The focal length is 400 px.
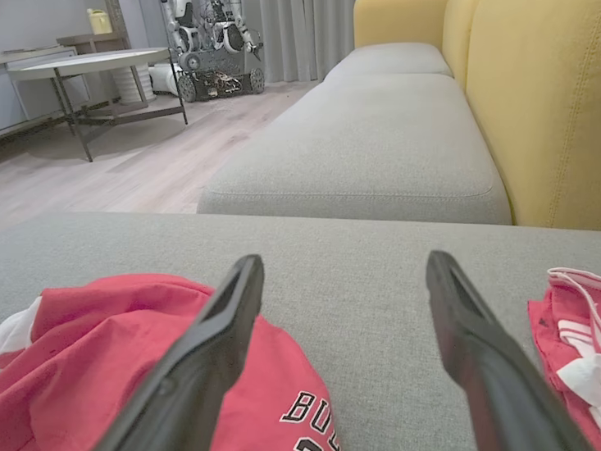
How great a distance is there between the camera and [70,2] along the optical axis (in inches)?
125.26

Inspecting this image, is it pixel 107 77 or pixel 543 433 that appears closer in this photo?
pixel 543 433

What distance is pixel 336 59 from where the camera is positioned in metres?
3.732

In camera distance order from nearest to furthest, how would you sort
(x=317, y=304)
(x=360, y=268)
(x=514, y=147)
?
(x=317, y=304) → (x=360, y=268) → (x=514, y=147)

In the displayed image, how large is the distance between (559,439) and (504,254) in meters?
0.384

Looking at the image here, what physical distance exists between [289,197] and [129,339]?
46.6 centimetres

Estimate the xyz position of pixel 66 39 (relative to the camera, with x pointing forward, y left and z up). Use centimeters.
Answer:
(286.6, 157.6, 125.4)

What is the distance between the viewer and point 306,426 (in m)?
0.206

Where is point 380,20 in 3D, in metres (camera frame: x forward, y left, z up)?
(2.733, -0.544, 1.396)

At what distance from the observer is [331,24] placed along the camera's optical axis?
142.00 inches

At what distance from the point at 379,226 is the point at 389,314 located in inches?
7.17

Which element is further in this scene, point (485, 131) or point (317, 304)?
point (485, 131)

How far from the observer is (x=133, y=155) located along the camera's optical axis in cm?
220.4

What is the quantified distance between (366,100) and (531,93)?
567 mm

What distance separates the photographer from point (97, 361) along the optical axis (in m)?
0.276

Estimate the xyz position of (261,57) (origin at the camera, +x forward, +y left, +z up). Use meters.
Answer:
(3.716, 0.348, 1.512)

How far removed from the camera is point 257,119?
266.6cm

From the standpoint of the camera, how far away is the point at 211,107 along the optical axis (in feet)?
10.257

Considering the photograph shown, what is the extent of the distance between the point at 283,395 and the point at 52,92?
9.900ft

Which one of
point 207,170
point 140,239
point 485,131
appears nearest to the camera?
point 140,239

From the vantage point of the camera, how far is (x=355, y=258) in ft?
1.367

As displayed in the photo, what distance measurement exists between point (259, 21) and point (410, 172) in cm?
358.6

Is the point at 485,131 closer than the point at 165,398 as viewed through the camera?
No
